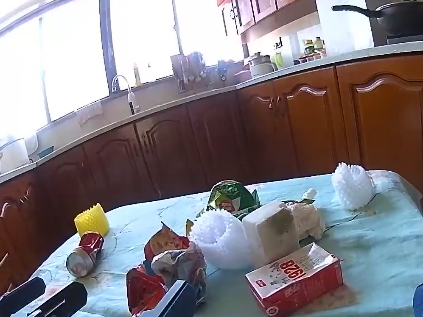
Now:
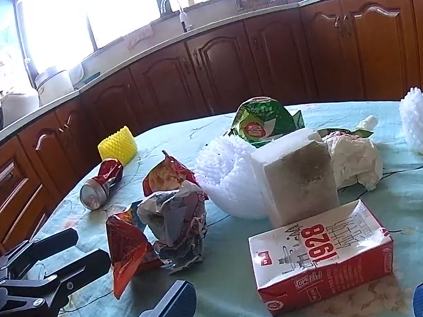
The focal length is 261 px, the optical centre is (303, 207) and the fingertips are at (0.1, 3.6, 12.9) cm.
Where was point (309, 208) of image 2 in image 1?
[282, 252]
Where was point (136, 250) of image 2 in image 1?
[153, 296]
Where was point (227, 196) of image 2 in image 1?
[221, 251]
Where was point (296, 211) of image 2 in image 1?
[274, 254]
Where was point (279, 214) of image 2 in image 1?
[265, 256]
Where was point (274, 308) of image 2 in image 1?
[273, 314]
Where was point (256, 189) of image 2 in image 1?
[246, 244]
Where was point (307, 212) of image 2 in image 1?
[281, 255]
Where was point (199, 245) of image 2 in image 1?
[204, 288]
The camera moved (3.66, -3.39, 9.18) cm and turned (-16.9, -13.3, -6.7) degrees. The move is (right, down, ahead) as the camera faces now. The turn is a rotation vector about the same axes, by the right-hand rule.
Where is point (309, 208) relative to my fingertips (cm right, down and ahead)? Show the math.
Match in image 1: (282, 252)
Lens distortion: small
Without the rotation = (282, 252) rotated by (16.9, 13.3, 6.7) degrees = (343, 175)
Parallax in x = 343 - 309 = 34 px
Pixels from centre = 343 - 303 = 40 px
Depth = (focal length * move right - pixels from centre * move ahead) / parallax = (261 * 3.66 - 40 * 9.18) / 34 = (955.26 - 367.2) / 34 = 588.06 / 34 = 17.3 cm
Right of the camera = (x - centre x) * depth / focal length = (309 - 303) * 17.3 / 261 = 0.4 cm
Down from the camera = (y - centre y) * depth / focal length = (208 - 207) * 17.3 / 261 = 0.1 cm
Offset = (right, down, depth) - fingertips = (0.4, 0.1, 17.3) - (0.1, 3.6, 12.9) = (0.3, -3.5, 4.4) cm
Between the fingers? no
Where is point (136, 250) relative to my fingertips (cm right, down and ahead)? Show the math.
Match in image 1: (153, 296)
Lens distortion: significant, but it mostly cancels in the depth
Without the rotation = (153, 296) rotated by (16.9, 13.3, 6.7) degrees = (226, 199)
Parallax in x = 226 - 136 = 90 px
Pixels from centre = 226 - 303 = -77 px
Depth = (focal length * move right - pixels from centre * move ahead) / parallax = (261 * 3.66 - (-77) * 9.18) / 90 = (955.26 - (-706.86)) / 90 = 1662.12 / 90 = 18.5 cm
Right of the camera ~ -14.1 cm
Down from the camera ~ 3.6 cm
Offset = (right, down, depth) - fingertips = (-14.1, 3.6, 18.5) - (0.1, 3.6, 12.9) = (-14.2, 0.0, 5.6) cm
Between the fingers? no
